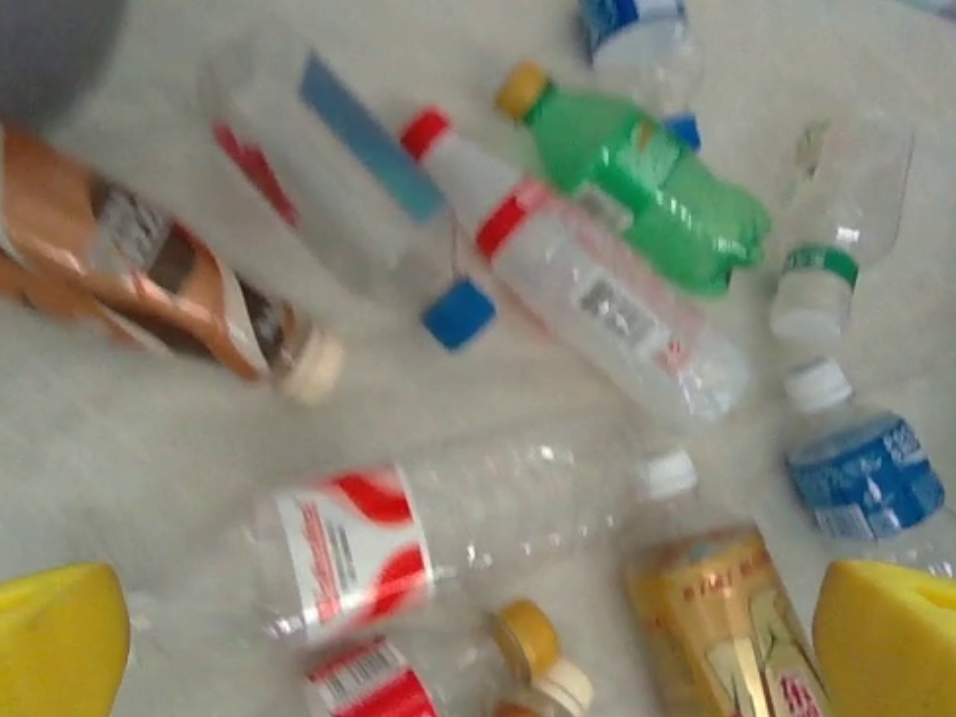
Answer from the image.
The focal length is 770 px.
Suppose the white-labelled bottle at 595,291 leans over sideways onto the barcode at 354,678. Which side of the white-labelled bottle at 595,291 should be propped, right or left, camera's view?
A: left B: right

A

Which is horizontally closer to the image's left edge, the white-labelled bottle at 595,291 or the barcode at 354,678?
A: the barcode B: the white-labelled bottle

A

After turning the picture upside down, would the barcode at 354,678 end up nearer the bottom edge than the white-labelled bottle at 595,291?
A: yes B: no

B

